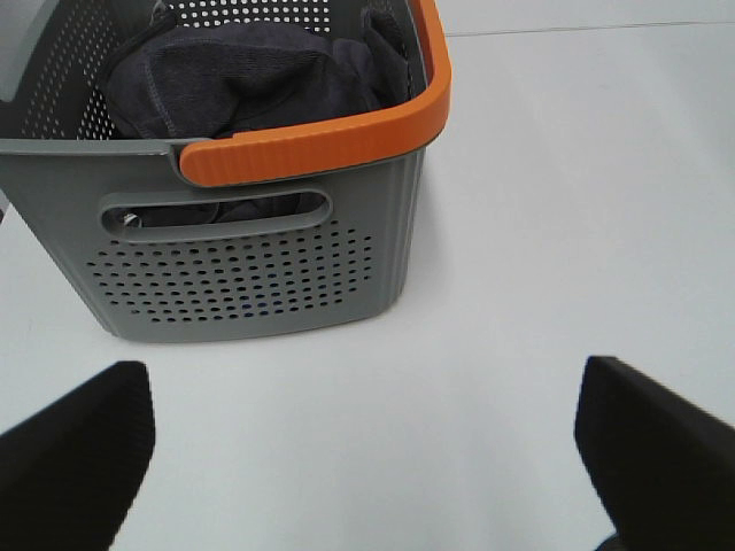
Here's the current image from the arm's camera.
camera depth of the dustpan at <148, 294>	Not in the image.
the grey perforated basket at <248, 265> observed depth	343 mm.
